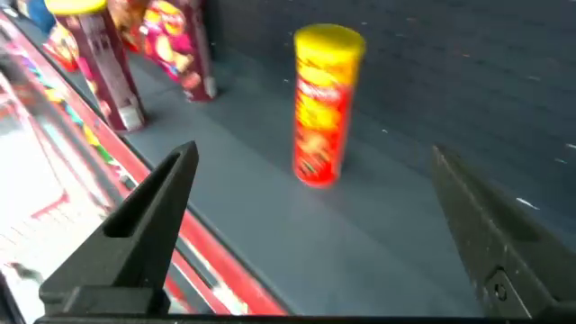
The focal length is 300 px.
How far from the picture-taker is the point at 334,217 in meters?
0.391

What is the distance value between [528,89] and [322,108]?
0.221 metres

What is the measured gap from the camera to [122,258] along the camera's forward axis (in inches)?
2.80

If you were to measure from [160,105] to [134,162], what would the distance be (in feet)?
0.472

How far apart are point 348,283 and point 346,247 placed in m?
0.044

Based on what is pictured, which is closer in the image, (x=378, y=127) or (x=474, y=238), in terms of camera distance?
(x=474, y=238)

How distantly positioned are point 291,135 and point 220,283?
0.859ft

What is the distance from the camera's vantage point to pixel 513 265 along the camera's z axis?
73 millimetres

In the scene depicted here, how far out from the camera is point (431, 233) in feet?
1.245

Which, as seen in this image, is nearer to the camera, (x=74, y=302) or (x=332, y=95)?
(x=74, y=302)

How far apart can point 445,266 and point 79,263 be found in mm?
377

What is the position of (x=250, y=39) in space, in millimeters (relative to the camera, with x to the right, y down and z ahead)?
(-77, -252, 602)

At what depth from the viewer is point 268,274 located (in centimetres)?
32.8

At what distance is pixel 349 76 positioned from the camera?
0.293 meters

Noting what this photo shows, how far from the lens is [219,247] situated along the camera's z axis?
0.355 m

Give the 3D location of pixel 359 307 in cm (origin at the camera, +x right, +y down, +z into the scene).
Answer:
(7.5, 15.3, 31.0)

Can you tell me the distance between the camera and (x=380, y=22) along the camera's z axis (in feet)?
1.302

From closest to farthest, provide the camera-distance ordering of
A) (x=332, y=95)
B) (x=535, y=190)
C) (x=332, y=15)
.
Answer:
(x=332, y=95) < (x=535, y=190) < (x=332, y=15)

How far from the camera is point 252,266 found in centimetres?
33.5

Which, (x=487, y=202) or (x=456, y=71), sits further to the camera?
(x=456, y=71)

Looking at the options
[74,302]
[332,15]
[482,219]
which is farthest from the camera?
[332,15]

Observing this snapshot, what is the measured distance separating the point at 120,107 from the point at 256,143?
222mm

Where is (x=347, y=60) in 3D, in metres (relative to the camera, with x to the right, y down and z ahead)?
(0.056, -0.095, 0.276)
